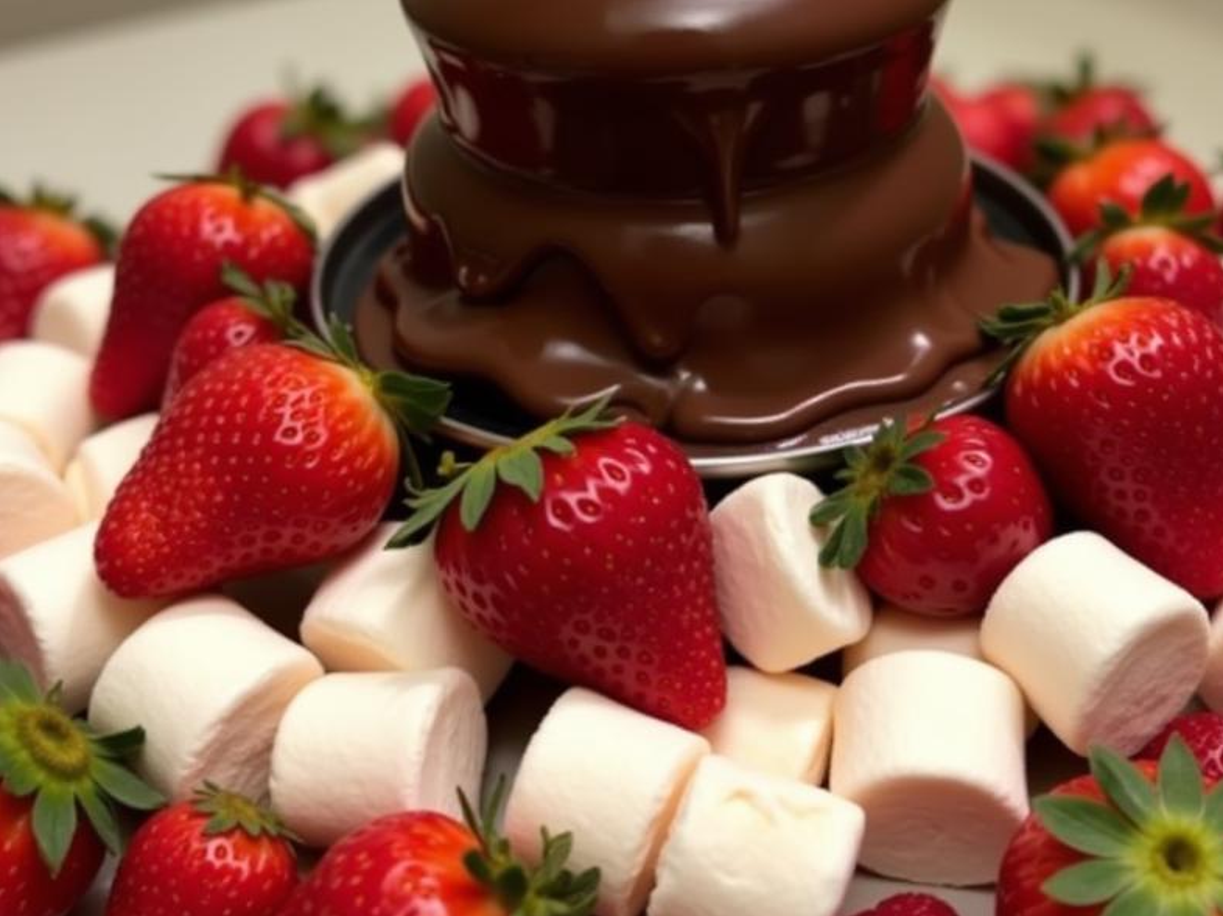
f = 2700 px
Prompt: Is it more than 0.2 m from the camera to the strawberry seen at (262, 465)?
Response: Yes.

